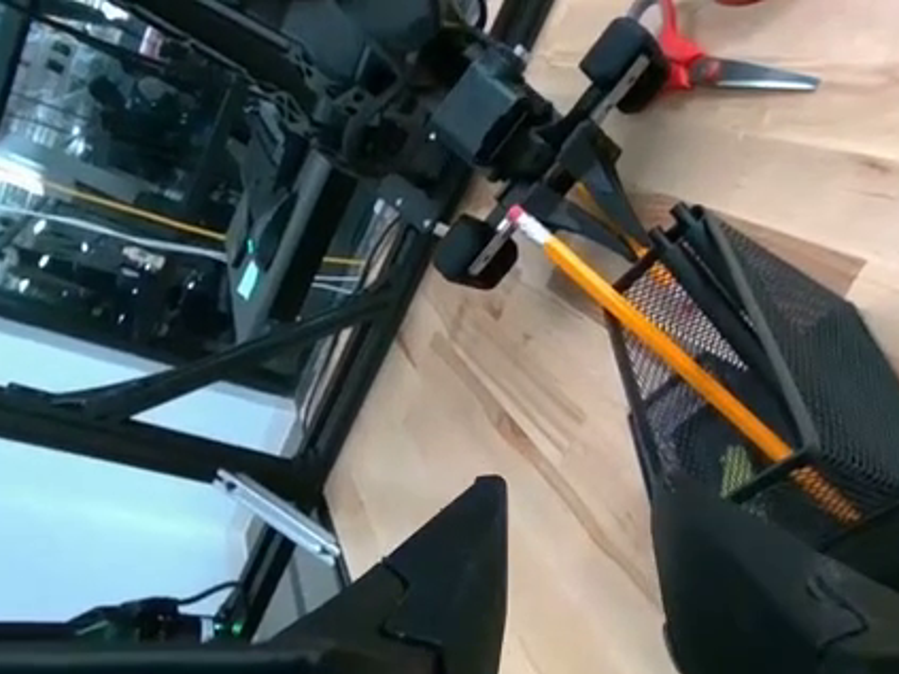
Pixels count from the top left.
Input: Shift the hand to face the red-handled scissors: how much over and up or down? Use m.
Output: 0.099 m right; 0.088 m up
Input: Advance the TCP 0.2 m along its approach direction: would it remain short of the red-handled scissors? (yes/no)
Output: Yes
